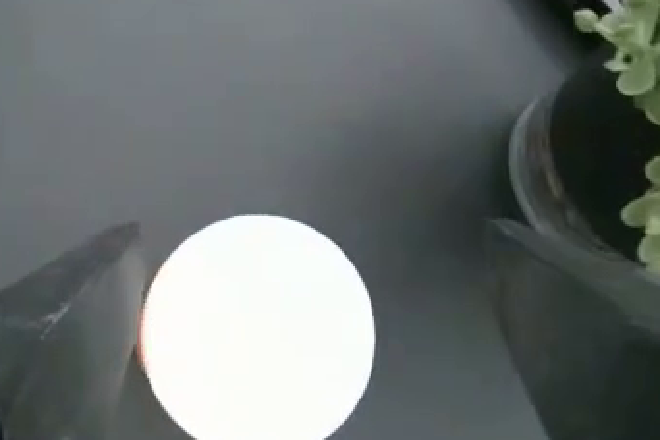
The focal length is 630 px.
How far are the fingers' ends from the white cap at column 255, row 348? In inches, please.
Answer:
0.8 inches
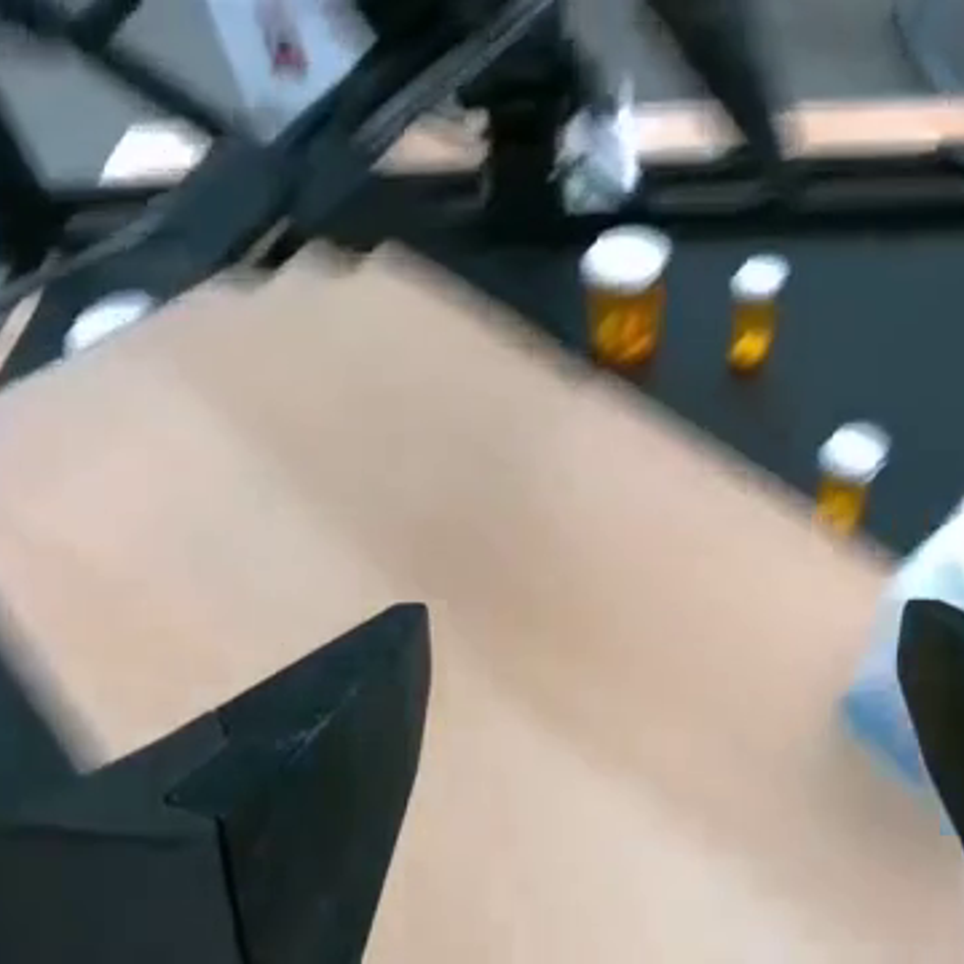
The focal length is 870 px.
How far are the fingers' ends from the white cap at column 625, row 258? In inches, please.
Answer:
16.5 inches
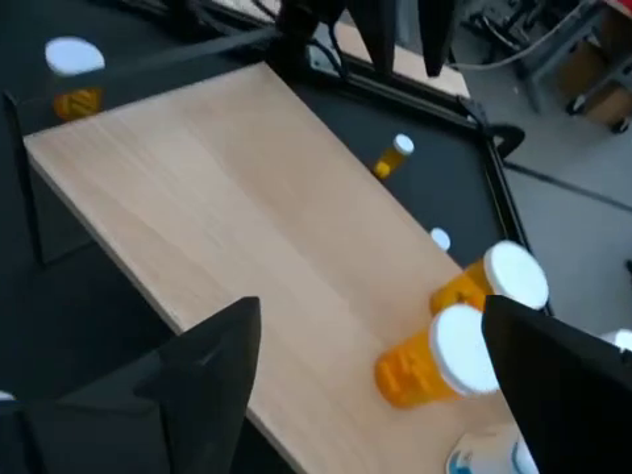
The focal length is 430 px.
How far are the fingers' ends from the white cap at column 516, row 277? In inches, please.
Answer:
7.1 inches
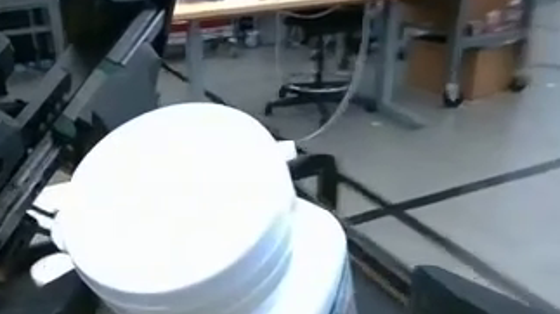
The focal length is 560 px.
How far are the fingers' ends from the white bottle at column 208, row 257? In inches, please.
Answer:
0.9 inches
